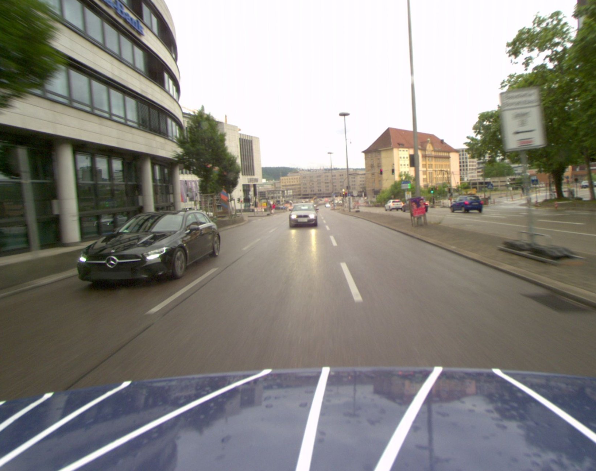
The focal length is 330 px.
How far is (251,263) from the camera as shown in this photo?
9193mm

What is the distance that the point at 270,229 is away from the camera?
20.0 meters

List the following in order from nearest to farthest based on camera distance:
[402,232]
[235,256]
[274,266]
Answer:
1. [274,266]
2. [235,256]
3. [402,232]

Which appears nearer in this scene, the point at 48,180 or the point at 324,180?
the point at 48,180

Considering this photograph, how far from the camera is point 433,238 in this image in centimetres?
1169

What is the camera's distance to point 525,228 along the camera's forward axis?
13.1m

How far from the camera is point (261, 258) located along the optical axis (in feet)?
32.5

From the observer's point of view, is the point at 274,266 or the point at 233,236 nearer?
the point at 274,266

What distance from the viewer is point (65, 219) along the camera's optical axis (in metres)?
16.3

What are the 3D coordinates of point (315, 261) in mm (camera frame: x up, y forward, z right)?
(-684, 9048, 510)

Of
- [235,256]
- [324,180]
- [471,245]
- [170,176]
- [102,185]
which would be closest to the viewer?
[471,245]

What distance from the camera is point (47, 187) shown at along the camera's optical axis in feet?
53.0

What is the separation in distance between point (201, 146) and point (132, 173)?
690cm

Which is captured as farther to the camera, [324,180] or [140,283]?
[324,180]

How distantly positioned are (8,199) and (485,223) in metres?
21.0

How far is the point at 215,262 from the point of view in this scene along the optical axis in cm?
961

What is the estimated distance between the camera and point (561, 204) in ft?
92.0

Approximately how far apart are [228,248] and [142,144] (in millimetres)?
13169

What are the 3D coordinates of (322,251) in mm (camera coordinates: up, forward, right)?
(-486, 10739, 851)

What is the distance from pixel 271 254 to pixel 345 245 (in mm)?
2806

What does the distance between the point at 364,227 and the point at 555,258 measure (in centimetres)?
1280

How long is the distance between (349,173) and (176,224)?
120ft

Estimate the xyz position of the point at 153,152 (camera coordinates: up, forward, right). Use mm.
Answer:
(5637, 22920, -9610)
